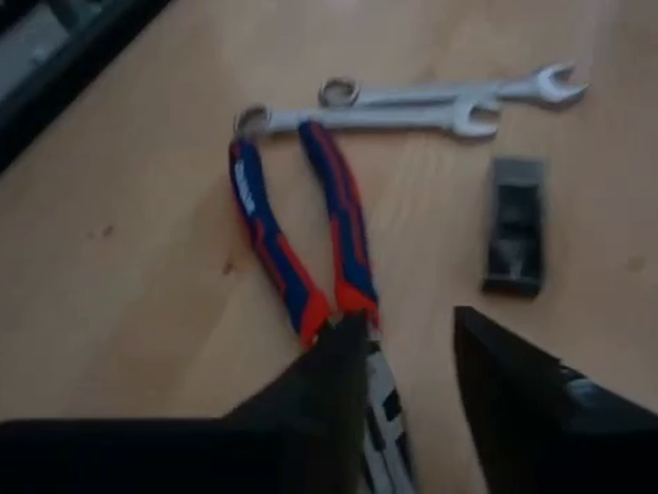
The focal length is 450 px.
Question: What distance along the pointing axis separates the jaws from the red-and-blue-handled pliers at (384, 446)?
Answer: ~2.1 cm.

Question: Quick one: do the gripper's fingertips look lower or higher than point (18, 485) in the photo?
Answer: Higher.

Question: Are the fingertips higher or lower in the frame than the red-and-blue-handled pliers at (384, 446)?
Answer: Higher.

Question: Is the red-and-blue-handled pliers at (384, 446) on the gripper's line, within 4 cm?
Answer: No.

